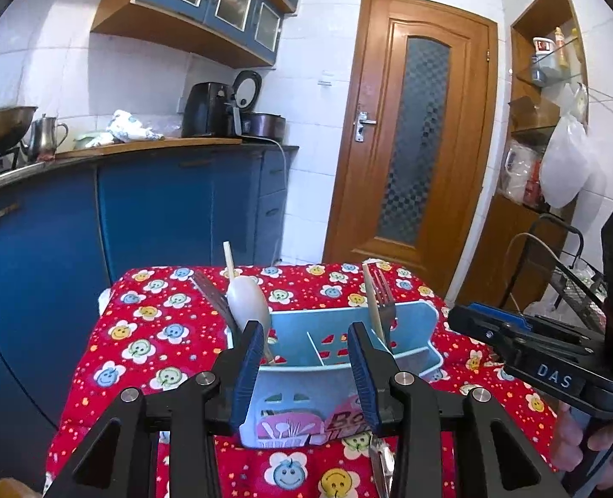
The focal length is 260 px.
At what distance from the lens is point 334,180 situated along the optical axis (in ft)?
5.02

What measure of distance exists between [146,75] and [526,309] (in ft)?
5.49

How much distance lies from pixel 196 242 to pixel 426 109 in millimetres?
1351

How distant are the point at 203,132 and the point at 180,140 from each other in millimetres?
463

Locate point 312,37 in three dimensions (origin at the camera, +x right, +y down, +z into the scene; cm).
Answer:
(3.5, -131.3, 123.6)

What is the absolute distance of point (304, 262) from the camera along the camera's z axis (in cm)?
177.9

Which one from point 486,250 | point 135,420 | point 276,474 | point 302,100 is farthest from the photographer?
point 302,100

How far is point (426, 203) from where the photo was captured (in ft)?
4.60

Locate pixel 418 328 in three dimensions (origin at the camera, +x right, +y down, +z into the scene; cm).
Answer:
(11.6, 8.1, 24.4)

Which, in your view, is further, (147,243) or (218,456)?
(147,243)

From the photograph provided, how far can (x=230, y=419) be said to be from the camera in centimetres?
6.1

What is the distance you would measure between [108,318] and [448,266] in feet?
5.45

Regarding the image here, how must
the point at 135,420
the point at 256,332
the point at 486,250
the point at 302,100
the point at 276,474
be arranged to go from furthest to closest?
the point at 302,100, the point at 486,250, the point at 276,474, the point at 256,332, the point at 135,420

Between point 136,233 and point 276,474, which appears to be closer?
point 276,474

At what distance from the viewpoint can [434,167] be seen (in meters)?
1.32

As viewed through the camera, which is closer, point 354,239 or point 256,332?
point 256,332

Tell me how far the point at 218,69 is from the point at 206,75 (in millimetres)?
122

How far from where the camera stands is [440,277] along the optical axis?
150.5 cm

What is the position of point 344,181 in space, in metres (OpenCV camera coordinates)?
(0.223, -0.393, 1.487)

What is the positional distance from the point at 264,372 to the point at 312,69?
165.4cm

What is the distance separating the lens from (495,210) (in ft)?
3.62

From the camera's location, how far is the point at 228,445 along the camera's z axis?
6.92 inches

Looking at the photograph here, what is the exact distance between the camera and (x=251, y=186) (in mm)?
1176
